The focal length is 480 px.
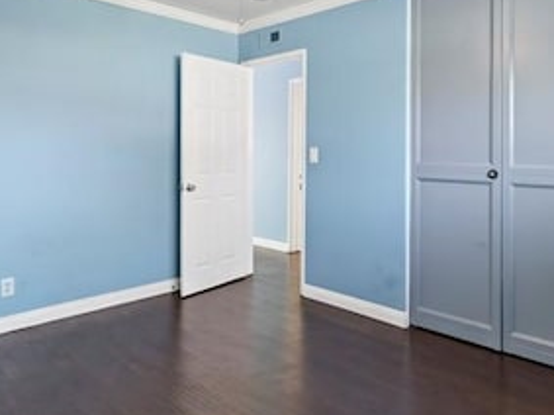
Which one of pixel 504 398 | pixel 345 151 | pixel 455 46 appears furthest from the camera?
pixel 345 151

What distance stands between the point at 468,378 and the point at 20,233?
9.68 feet

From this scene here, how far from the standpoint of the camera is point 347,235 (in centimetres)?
378

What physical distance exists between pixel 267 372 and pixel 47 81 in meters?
2.44

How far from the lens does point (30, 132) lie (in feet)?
10.9

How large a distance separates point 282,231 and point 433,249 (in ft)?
9.46

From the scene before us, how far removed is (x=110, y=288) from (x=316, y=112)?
6.98 feet

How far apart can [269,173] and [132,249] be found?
249cm

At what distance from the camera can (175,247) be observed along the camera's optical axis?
14.0 ft

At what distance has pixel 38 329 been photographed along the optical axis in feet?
11.3

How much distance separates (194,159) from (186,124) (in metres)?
0.31

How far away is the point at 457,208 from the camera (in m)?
3.12

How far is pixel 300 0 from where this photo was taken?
375cm

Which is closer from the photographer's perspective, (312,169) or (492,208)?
(492,208)

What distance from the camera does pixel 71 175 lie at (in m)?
3.59

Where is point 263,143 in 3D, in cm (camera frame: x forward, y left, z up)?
(618, 15, 87)

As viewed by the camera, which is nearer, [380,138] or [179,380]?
[179,380]

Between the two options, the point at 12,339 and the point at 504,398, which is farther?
the point at 12,339

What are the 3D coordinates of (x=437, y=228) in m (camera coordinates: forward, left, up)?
(3.24, -1.09, -0.11)

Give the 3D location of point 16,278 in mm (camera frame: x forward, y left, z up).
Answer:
(3411, 1729, -439)

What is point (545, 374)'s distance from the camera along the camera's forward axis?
2.74 meters

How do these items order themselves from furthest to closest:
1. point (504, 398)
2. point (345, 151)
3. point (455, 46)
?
1. point (345, 151)
2. point (455, 46)
3. point (504, 398)

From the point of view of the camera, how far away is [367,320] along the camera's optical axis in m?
3.61
